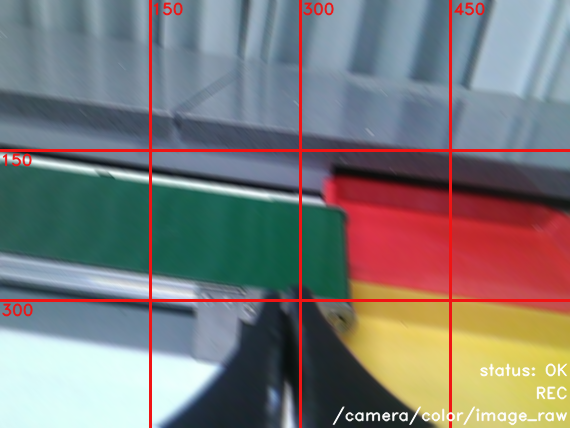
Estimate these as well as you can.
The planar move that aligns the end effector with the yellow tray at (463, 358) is 146 mm to the right and 178 mm down.
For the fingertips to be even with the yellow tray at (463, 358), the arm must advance 202 mm.
